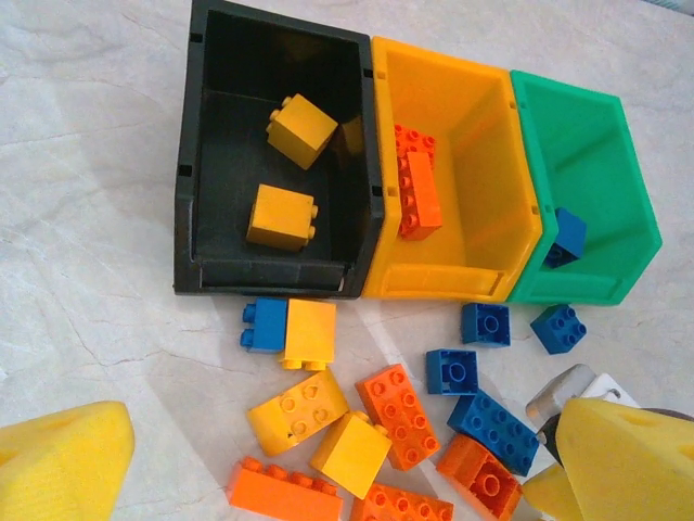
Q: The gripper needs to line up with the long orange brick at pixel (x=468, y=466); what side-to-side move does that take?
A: Right 8.8 cm
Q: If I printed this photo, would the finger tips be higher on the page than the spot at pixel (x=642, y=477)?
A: Yes
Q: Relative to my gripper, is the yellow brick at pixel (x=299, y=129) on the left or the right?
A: Left
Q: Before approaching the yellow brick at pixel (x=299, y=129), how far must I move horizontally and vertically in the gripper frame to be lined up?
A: Left 3.0 cm, up 2.3 cm
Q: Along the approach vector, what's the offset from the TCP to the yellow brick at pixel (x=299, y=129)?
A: 25.3 cm
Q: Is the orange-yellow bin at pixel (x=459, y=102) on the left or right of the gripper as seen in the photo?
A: Right
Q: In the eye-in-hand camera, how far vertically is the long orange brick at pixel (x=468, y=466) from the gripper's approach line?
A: Down 18.2 cm
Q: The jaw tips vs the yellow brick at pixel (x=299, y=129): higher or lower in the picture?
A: Lower
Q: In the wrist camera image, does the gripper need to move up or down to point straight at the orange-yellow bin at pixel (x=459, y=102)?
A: Up
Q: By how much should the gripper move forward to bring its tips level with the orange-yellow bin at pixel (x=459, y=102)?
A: 31.1 cm
